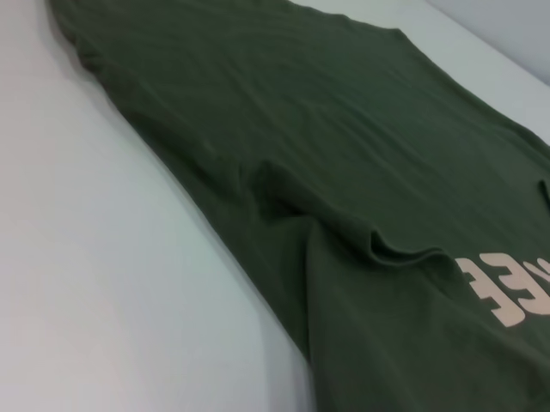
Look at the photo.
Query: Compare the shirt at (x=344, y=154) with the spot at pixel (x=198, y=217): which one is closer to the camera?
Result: spot at pixel (x=198, y=217)
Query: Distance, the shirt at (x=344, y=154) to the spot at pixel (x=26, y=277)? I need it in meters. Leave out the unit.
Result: 0.253
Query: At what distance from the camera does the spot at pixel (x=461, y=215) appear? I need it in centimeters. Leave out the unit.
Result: 38.9
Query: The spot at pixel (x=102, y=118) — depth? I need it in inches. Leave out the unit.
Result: 12.4
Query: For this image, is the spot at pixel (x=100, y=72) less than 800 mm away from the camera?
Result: Yes.
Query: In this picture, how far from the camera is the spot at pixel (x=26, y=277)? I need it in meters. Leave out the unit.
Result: 0.208
